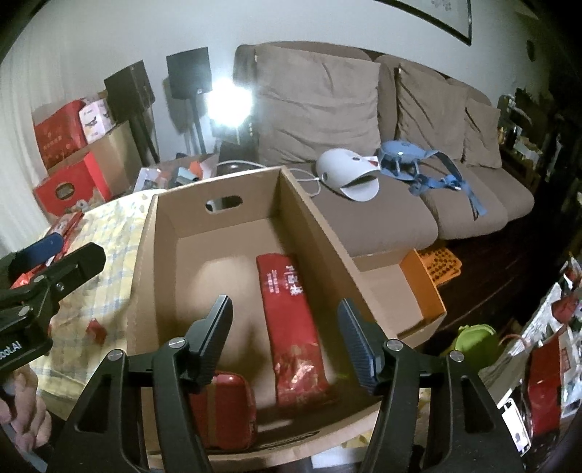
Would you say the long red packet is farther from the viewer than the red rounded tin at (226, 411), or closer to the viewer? Farther
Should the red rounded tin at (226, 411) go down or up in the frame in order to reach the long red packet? Up
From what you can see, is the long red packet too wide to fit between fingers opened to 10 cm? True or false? False
